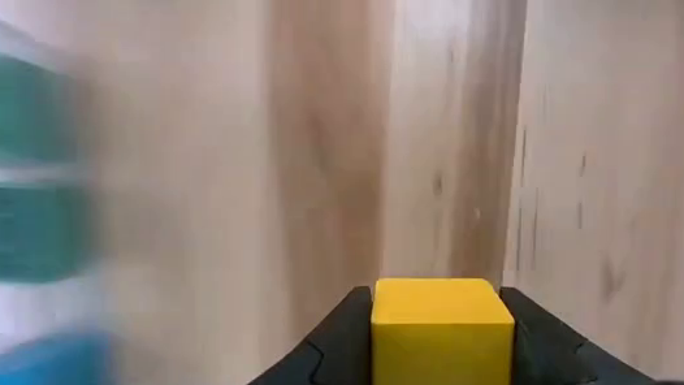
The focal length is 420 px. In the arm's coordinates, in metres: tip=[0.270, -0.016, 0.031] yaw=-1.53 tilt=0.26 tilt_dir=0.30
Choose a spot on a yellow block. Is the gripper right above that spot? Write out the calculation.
Yellow block: pixel (442, 358)
Going straight down, the gripper lands at: (430, 311)
Offset right in the image ≈ 0.002 m
Offset up in the image ≈ -0.001 m
Image right, in the arm's axes = (cos(yaw), sin(yaw)) = (cos(-1.53), sin(-1.53)) = (0.041, -0.999)
Image up, in the arm's axes = (-sin(yaw), cos(yaw)) = (0.999, 0.041)
Move = offset right × image right + offset up × image up = 0.002 × (0.041, -0.999) + (-0.001) × (0.999, 0.041) = (-0.001, -0.002) m
Target = tip + move = (0.270, -0.016) + (-0.001, -0.002) = (0.269, -0.018) m
Length of the move = √((-0.001)² + (-0.002)²) = 0.002 m
Lined up (within 0.02 m)? 0.002 < 0.02, so yes
